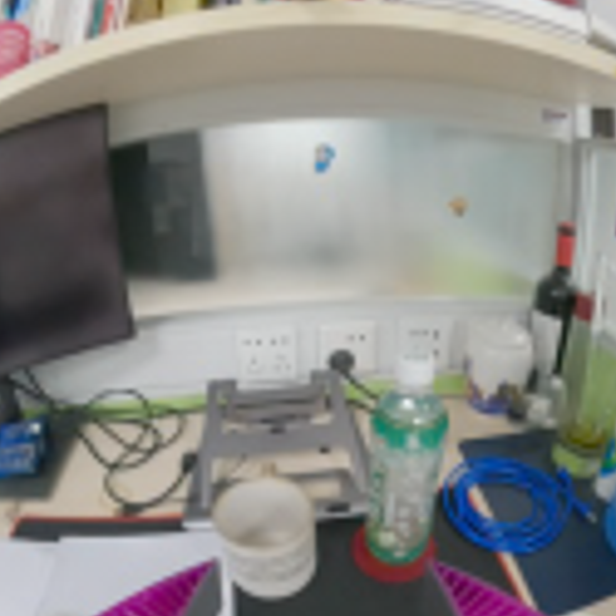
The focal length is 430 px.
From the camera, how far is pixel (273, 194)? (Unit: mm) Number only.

571

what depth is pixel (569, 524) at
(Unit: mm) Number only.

373

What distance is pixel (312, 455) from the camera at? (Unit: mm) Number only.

527

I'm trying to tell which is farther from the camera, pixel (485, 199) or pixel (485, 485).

pixel (485, 199)

